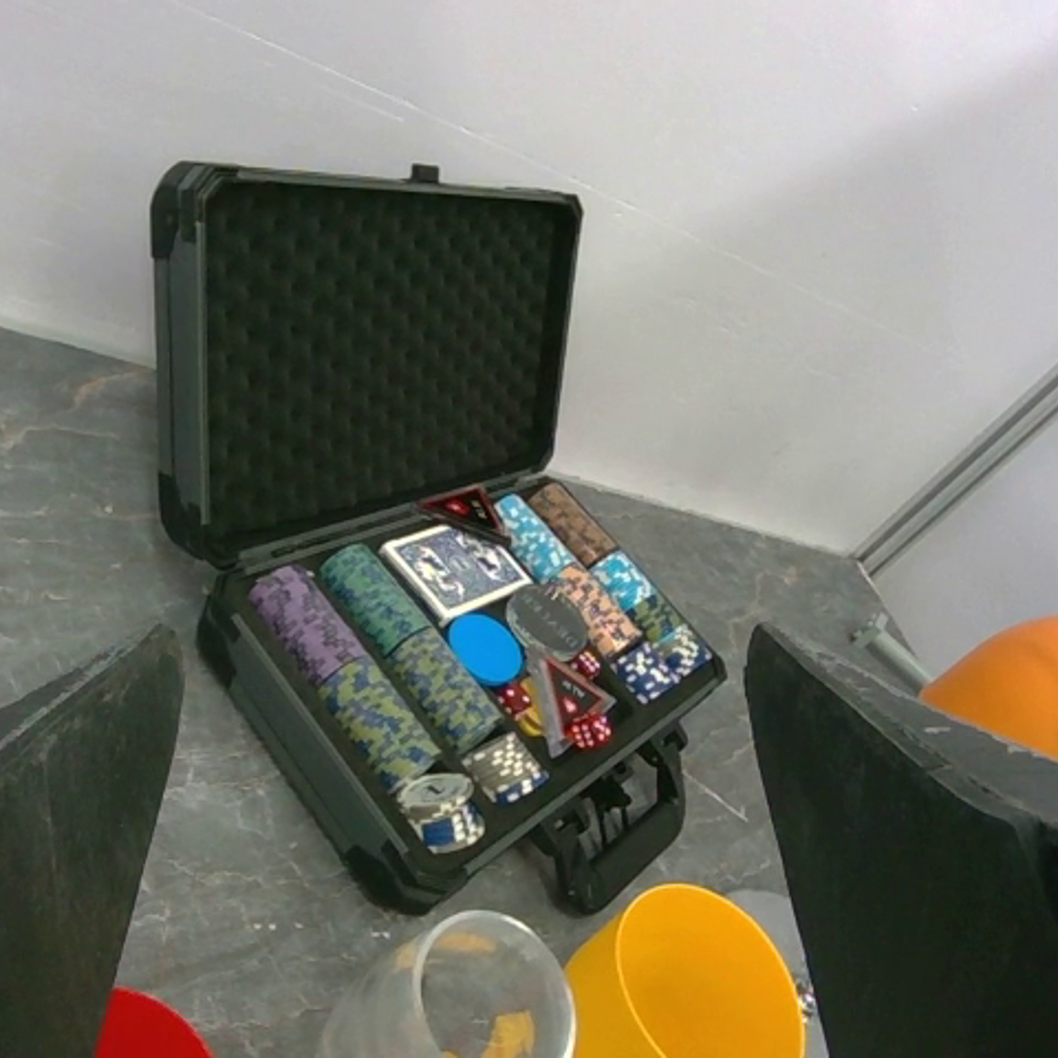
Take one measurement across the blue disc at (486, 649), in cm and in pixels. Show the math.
True span ~ 5.1 cm
Opposite edges: (456, 619), (515, 678)
Apparent span = sqrt((515 - 456)**2 + (678 - 619)**2) = 83 px
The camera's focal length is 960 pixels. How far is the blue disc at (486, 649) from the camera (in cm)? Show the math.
Distance from the camera = focal length * true span / apparent span = 960 * 5.1 / 83 = 59.0 cm
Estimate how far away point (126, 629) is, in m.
0.533
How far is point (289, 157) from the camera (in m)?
0.642
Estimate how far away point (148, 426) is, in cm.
65.2
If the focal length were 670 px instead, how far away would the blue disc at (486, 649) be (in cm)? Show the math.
Distance from the camera = focal length * true span / apparent span = 670 * 5.1 / 83 = 41.2 cm
